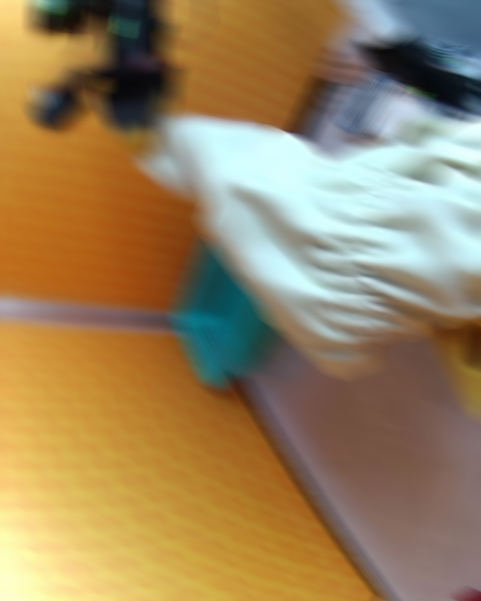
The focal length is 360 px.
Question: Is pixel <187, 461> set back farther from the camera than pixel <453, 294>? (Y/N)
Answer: Y.

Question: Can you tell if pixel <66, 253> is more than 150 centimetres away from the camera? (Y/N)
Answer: N.

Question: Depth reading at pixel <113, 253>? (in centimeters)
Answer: 76.5 centimetres.

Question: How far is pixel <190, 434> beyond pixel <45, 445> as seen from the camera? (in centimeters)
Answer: 17.2 centimetres.

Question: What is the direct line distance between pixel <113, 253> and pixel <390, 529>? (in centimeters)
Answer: 78.7 centimetres.

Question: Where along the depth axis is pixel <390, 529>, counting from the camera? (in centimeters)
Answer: 44.8 centimetres.

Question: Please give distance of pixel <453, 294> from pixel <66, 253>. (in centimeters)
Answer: 78.2 centimetres.

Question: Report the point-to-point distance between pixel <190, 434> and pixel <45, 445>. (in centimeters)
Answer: 29.6 centimetres.

